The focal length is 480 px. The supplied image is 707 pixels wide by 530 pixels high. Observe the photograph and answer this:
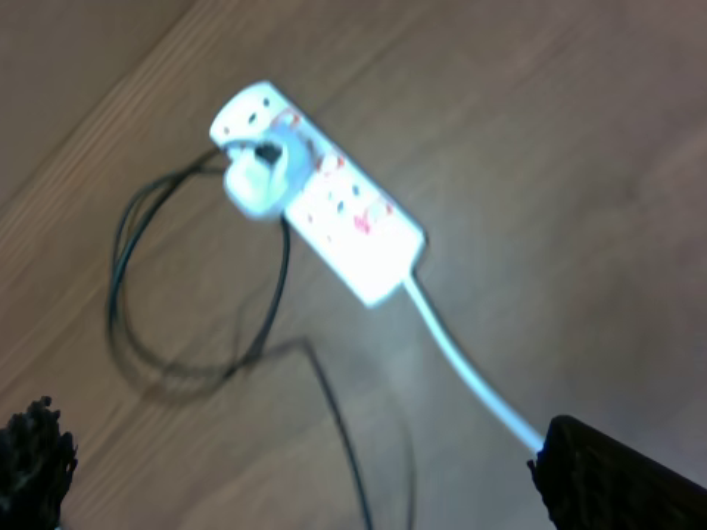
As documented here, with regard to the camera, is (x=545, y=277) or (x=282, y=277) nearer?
(x=545, y=277)

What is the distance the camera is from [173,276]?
42.7cm

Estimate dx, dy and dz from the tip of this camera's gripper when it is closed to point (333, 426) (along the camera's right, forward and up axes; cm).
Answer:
(-0.8, 28.7, -9.4)

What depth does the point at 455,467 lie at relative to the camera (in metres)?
0.36

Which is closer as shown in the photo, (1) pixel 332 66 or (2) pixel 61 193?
(1) pixel 332 66

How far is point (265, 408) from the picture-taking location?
1.302 feet

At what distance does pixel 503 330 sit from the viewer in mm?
356

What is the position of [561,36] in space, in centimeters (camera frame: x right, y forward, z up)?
(15.1, 35.9, 16.7)

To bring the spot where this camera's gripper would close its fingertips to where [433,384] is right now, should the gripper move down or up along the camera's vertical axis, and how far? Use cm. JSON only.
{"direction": "down", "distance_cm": 5.6}

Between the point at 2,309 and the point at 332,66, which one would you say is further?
the point at 2,309

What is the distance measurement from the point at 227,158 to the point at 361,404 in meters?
0.24

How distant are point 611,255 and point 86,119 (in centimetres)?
48.6

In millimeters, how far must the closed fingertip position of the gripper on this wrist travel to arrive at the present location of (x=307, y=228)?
285

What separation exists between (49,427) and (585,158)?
0.36 metres

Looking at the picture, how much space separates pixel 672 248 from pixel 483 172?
0.13 m

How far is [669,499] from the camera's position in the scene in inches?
2.66

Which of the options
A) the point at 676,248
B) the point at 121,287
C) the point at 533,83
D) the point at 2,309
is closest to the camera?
the point at 676,248

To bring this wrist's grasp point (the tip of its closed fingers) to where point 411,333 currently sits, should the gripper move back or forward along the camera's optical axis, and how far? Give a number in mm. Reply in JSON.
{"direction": "forward", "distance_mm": 277}

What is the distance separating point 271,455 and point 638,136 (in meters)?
0.36

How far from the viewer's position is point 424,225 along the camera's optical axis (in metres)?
0.38

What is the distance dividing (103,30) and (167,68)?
62 millimetres

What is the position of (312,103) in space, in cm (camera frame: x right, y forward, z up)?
(-3.5, 40.3, 13.7)

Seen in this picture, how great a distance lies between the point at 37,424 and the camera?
7.9 centimetres

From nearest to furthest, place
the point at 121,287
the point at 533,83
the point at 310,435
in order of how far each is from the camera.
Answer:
the point at 533,83 → the point at 310,435 → the point at 121,287

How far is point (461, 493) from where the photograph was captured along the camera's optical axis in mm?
356

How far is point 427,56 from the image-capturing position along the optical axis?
1.254 ft

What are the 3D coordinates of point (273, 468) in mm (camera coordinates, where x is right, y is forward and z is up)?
(-67, 392, -169)
